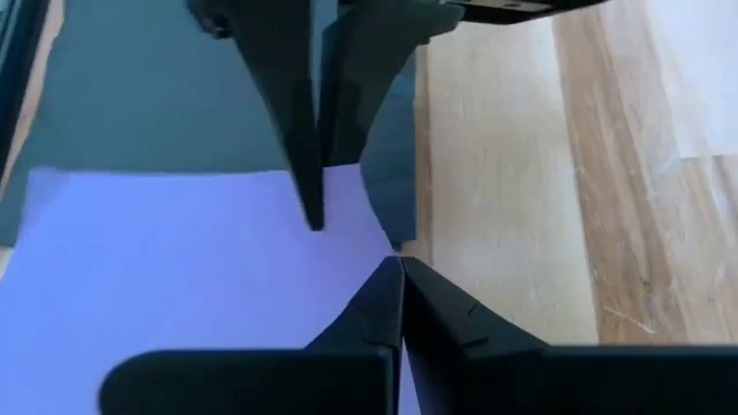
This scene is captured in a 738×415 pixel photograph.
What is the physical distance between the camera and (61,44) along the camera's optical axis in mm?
305

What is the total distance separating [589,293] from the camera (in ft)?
0.536

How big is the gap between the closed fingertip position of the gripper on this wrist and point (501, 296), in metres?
0.083

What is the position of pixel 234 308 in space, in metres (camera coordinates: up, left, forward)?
(-0.045, 0.063, 0.173)

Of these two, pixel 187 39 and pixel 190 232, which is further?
pixel 187 39

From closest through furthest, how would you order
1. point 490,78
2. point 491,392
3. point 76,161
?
point 491,392, point 490,78, point 76,161

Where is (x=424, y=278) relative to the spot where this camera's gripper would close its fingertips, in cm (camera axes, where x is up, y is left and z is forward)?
(0.3, -0.3, -2.0)

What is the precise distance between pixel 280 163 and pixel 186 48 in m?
0.127

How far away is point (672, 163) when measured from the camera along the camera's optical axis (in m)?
0.167

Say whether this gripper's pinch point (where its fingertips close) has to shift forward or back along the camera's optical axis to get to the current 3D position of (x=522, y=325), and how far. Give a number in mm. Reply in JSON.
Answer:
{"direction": "forward", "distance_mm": 58}

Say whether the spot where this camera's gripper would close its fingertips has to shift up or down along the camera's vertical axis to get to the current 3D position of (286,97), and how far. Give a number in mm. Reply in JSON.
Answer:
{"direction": "up", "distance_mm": 50}

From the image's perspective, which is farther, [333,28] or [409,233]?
[409,233]

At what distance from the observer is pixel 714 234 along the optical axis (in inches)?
6.15

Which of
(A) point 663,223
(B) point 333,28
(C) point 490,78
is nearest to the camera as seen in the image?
(B) point 333,28

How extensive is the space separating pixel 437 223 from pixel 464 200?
1.8cm

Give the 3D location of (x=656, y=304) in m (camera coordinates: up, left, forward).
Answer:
(-0.039, -0.120, 0.156)

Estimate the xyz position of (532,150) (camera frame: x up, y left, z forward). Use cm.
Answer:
(3.0, -8.0, 18.5)

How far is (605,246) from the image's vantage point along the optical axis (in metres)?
0.166

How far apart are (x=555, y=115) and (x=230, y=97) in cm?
19.5

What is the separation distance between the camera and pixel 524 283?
17.1 cm

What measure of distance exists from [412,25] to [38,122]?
0.330 m

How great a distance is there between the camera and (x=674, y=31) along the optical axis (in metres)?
0.180

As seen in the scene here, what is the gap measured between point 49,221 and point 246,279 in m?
0.128

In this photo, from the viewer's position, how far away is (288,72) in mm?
99

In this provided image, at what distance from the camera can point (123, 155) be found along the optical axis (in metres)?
0.257

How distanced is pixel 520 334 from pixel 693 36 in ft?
0.659

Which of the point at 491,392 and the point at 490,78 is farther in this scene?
the point at 490,78
